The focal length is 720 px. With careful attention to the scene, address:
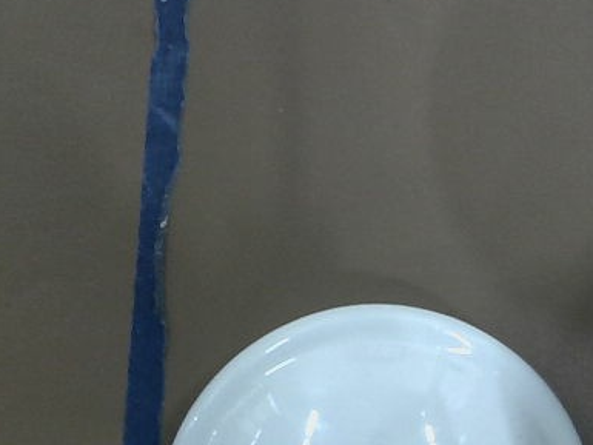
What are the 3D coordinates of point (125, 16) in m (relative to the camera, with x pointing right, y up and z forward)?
(-0.044, 0.053, 0.184)

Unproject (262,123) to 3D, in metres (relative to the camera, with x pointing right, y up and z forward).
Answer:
(-0.009, 0.026, 0.185)

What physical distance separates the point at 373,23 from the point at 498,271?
0.238 ft

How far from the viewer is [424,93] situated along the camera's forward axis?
0.602 ft

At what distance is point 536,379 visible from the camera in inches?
6.86

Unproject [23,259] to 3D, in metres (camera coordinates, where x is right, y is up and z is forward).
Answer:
(-0.070, -0.009, 0.189)

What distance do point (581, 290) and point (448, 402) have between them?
4.8 centimetres

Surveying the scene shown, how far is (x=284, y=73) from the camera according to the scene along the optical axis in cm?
18.4

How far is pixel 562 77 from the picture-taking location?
0.182 m

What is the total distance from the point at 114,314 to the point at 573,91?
133mm

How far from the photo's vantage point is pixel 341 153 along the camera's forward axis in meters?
0.185

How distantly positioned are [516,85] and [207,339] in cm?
10.4

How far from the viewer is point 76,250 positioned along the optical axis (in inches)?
7.42

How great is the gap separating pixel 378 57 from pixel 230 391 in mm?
92

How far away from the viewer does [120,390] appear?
191 mm

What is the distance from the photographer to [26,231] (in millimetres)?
188

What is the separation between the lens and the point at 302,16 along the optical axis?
183mm

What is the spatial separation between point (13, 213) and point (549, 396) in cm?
14.2
